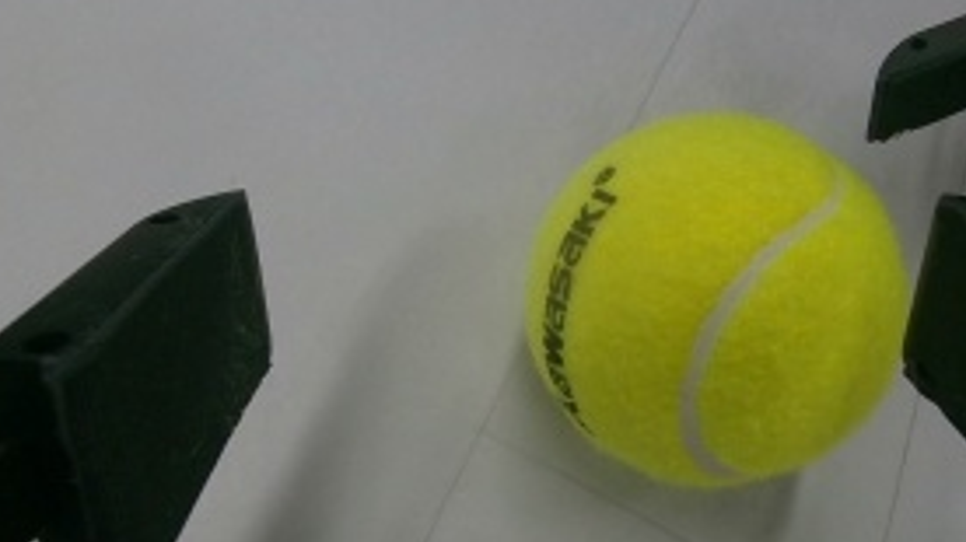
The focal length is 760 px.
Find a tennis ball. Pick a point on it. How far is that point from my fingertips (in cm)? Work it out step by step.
Where the fingertips would meet: pixel (571, 264), depth ~ 10.8 cm
Tennis ball: pixel (722, 291), depth ~ 11.0 cm
Ahead = object depth - fingertip depth = 11.0 - 10.8 = 0.2 cm
Right of the fingertips ~ 2.2 cm
Down from the fingertips ~ 0.4 cm
Straight-line distance = sqrt(ahead**2 + right**2 + down**2) = sqrt(0.2**2 + 2.2**2 + 0.4**2) = 2.2 cm
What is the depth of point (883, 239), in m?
0.123
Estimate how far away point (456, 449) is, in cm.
15.1
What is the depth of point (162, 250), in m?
0.078
